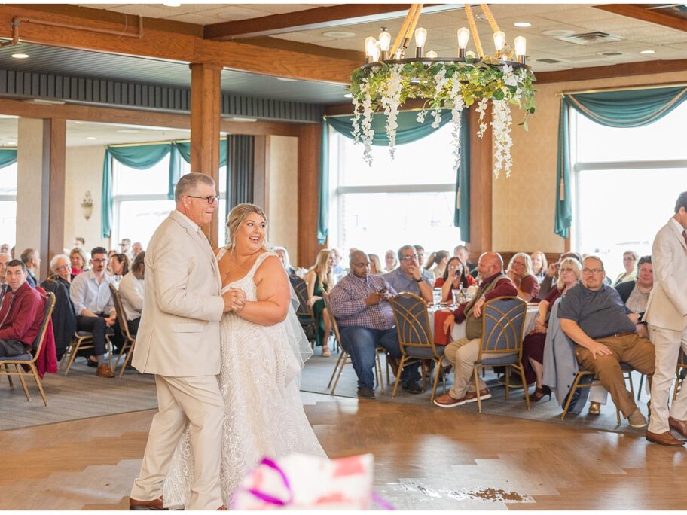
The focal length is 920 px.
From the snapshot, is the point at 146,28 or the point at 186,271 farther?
the point at 146,28

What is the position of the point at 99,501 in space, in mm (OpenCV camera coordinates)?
(-1277, 1281, 4808)

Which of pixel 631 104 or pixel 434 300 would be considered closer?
pixel 434 300

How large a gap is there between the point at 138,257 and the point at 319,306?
2689 millimetres

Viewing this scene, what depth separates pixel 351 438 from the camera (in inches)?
250

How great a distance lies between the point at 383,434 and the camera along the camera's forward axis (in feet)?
21.3

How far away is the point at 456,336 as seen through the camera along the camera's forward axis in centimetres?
800

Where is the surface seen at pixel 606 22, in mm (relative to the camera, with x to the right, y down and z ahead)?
(2604, -2328, 9167)

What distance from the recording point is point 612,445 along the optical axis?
6.20 meters

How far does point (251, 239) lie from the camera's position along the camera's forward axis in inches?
181

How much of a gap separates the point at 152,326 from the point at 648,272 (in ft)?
16.4

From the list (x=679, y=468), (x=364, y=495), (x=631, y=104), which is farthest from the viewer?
(x=631, y=104)

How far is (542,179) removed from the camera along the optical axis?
12810 millimetres

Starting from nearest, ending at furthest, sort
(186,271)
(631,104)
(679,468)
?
(186,271) → (679,468) → (631,104)

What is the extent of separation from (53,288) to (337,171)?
7912 mm

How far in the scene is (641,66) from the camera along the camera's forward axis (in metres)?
11.8

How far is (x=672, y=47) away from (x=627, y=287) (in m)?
3.77

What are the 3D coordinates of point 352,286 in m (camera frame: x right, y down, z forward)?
(0.09, 0.26, 8.34)

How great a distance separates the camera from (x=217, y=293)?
172 inches

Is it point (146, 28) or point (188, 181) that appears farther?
point (146, 28)

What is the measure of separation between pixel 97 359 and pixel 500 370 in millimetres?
4103

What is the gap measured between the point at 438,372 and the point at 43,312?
333cm

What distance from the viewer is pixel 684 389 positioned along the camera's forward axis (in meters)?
6.38
